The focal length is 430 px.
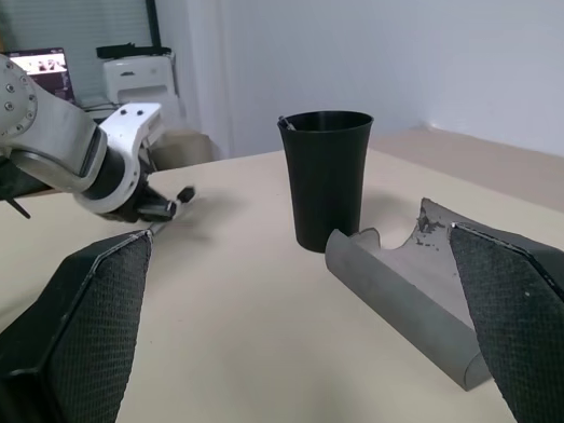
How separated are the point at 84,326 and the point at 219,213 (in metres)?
0.417

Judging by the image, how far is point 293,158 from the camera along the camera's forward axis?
0.364m

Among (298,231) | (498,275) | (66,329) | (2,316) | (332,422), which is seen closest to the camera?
(66,329)

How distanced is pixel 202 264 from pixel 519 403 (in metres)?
0.322

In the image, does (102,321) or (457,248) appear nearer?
(102,321)

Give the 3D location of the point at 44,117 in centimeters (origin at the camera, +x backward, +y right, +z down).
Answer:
(-29.7, -17.1, -6.8)

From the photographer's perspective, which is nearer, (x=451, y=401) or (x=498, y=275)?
(x=498, y=275)

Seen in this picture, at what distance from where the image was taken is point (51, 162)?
11.82 inches

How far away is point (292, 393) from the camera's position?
24.0cm

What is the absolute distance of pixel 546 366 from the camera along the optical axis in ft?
0.227

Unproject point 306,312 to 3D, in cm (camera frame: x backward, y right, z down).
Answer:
(-31.1, 1.8, 7.3)

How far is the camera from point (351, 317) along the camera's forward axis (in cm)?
30.3

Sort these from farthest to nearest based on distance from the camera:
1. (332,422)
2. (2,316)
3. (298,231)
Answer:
1. (298,231)
2. (2,316)
3. (332,422)

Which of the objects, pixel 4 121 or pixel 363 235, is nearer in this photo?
pixel 4 121

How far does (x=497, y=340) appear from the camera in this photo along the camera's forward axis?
0.271 feet

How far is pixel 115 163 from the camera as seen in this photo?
0.352 metres

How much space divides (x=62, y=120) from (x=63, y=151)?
0.079 feet

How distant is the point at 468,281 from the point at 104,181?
316mm

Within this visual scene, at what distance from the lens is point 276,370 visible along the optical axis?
0.257 meters

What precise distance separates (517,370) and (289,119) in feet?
1.126

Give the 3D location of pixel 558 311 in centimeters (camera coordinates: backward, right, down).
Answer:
(-6.7, 4.2, 1.5)

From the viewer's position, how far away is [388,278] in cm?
29.5
